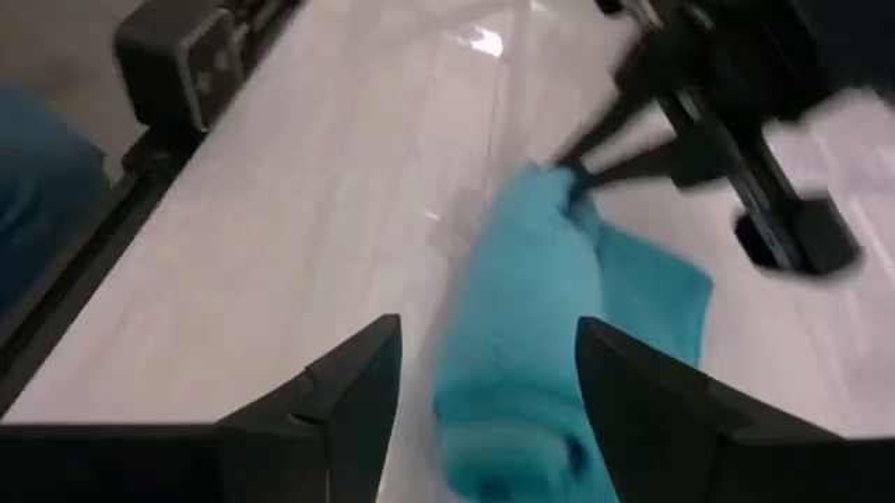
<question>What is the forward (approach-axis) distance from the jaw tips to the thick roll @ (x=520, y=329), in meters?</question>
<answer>0.04</answer>
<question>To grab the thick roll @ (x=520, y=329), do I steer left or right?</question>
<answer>right</answer>
